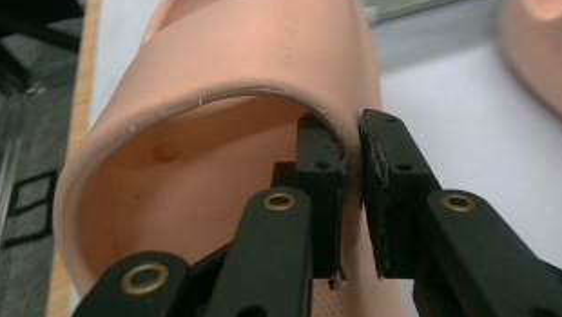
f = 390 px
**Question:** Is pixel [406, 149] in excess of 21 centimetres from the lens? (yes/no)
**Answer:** no

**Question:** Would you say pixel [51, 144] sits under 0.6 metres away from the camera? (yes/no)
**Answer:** no

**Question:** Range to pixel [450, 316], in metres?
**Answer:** 0.067 metres

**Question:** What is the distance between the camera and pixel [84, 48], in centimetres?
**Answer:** 31.4 centimetres

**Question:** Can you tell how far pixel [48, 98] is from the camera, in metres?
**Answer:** 1.401 metres

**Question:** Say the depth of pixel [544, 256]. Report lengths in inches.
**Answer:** 6.1 inches

